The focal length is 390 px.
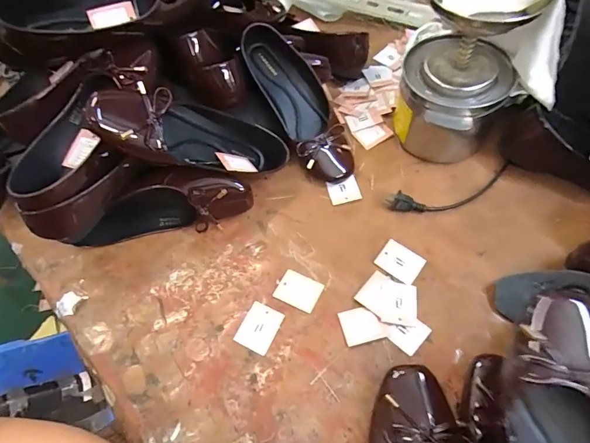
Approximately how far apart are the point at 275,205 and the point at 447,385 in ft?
0.971

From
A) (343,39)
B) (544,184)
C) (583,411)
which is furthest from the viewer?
(343,39)

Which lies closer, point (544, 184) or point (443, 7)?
point (443, 7)

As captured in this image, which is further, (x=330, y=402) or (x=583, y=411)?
(x=330, y=402)

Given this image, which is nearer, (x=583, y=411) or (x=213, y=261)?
(x=583, y=411)

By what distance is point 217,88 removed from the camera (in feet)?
1.710

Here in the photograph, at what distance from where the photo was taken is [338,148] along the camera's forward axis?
0.527 meters

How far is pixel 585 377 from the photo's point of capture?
261mm

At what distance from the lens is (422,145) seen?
541 mm

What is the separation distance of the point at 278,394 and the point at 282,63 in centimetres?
44.0

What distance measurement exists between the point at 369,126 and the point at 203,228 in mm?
290

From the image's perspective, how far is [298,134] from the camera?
1.850 ft

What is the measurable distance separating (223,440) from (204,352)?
0.092 meters

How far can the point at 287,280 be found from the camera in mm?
470

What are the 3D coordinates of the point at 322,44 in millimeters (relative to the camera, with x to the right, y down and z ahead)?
(42, -275, 601)

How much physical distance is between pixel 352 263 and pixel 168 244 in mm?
240

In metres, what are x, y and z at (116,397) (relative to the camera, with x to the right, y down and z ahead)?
(-0.192, 0.189, 0.413)

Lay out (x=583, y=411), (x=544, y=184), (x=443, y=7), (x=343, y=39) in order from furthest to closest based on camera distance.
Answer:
(x=343, y=39), (x=544, y=184), (x=443, y=7), (x=583, y=411)

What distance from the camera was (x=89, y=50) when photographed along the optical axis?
0.454 metres

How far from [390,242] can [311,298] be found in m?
0.123

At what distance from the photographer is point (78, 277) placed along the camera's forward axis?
1.621ft

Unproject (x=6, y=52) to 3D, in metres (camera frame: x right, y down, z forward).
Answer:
(-0.339, -0.198, 0.453)

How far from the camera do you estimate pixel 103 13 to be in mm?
451
